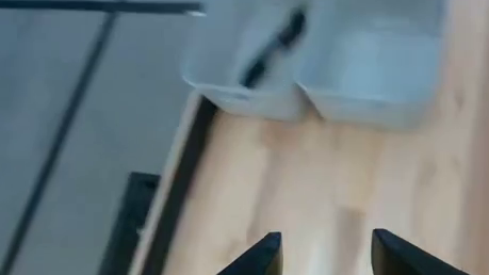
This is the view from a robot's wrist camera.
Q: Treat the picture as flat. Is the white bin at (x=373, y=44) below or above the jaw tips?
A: The white bin at (x=373, y=44) appears above the jaw tips in the picture.
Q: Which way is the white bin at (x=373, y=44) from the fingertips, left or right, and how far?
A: It's 9.0 cm to the right.
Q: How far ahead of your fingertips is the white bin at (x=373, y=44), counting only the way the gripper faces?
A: About 37.4 cm, forward only.
